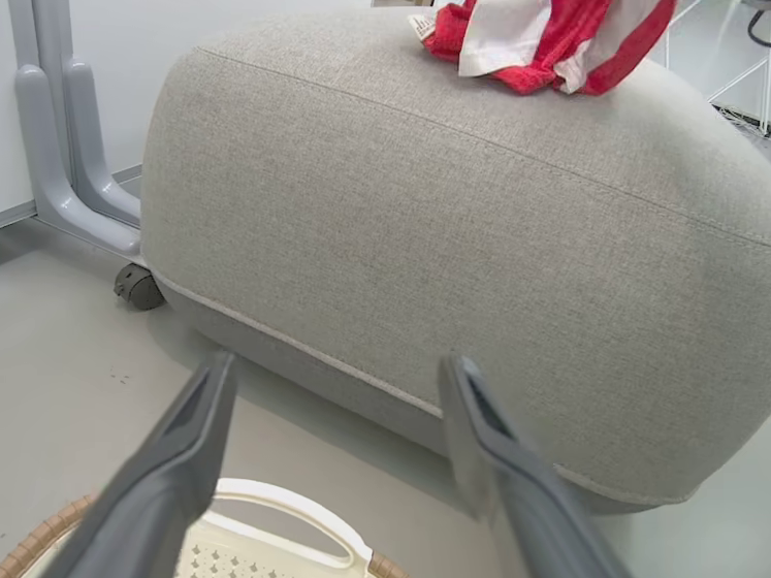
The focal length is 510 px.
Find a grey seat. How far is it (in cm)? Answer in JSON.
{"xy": [488, 226], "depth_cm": 34.2}
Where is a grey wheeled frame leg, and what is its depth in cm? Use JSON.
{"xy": [90, 142], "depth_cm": 65.4}
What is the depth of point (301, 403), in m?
0.563
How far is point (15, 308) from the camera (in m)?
0.590
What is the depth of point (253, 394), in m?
0.560
